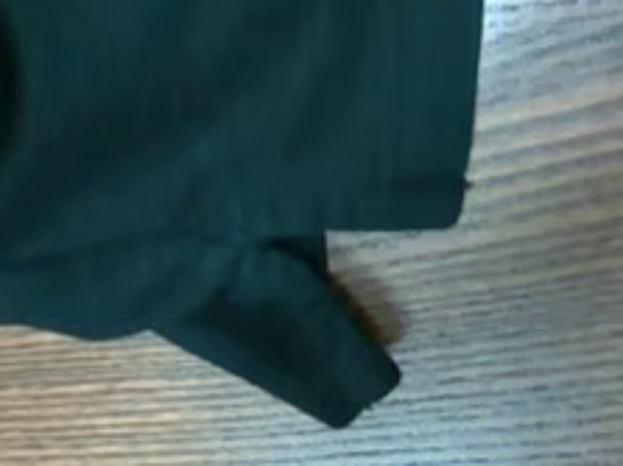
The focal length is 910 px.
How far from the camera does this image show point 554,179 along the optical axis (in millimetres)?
184

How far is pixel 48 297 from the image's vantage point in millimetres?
193

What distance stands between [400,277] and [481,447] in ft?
0.132

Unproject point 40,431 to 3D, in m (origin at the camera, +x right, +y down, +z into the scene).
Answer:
(-0.067, 0.049, 0.214)

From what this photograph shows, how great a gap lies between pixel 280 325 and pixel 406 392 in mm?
31

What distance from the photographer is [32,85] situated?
192mm

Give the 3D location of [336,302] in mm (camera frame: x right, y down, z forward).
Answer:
(4, 15, 190)

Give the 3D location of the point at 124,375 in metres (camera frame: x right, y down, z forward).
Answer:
(-0.044, 0.033, 0.207)

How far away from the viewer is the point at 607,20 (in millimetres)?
177

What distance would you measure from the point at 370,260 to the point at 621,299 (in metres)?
0.048

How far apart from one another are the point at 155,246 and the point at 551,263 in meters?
0.080

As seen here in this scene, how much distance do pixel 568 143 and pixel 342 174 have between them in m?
0.043

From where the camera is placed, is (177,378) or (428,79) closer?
(428,79)

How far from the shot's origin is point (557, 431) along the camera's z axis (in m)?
0.193

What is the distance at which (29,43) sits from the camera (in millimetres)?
191

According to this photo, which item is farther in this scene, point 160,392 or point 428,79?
point 160,392

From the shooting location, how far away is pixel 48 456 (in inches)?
8.46

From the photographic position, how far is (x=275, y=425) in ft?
0.667

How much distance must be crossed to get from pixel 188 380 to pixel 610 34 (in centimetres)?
11.1

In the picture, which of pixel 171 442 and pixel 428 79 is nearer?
pixel 428 79

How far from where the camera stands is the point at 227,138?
0.187 meters
